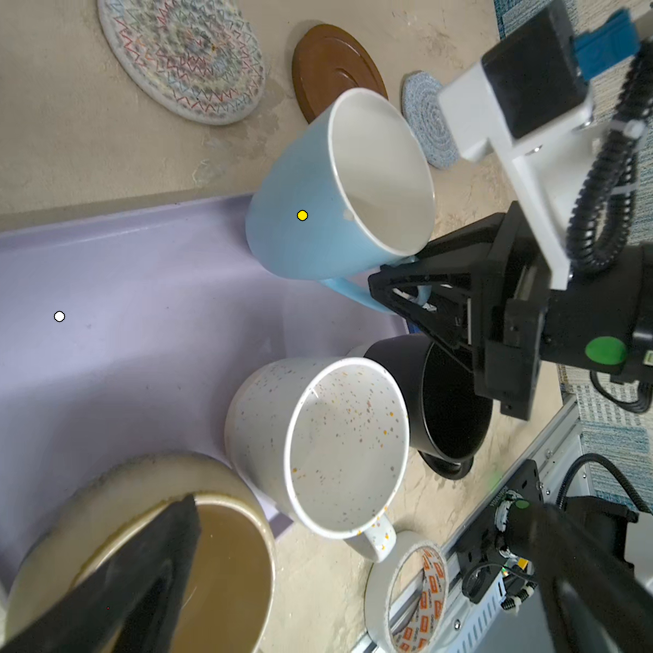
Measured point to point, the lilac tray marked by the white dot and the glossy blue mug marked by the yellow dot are 140 millimeters apart.
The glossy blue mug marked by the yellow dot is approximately 89 millimeters in width.
